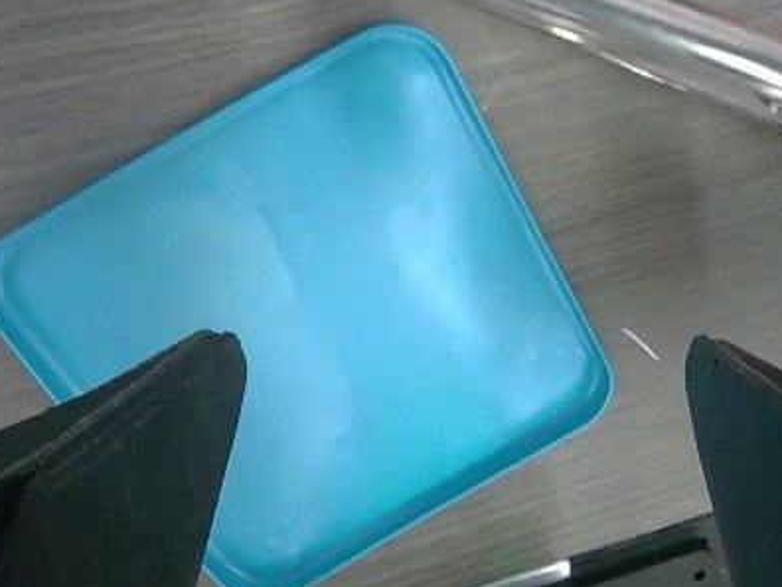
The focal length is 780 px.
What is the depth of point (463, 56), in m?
0.28
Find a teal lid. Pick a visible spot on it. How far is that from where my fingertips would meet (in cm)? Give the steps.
Where the fingertips would meet: at (462, 348), depth ~ 14.9 cm
Teal lid: at (301, 370), depth ~ 30.7 cm
Ahead = object depth - fingertip depth = 30.7 - 14.9 = 15.8 cm
Right of the fingertips ~ -6.7 cm
Down from the fingertips ~ 2.8 cm
Distance = sqrt(ahead**2 + right**2 + down**2) = sqrt(15.8**2 + (-6.7)**2 + 2.8**2) = 17.4 cm
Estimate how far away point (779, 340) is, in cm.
35.1
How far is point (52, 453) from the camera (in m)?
0.09
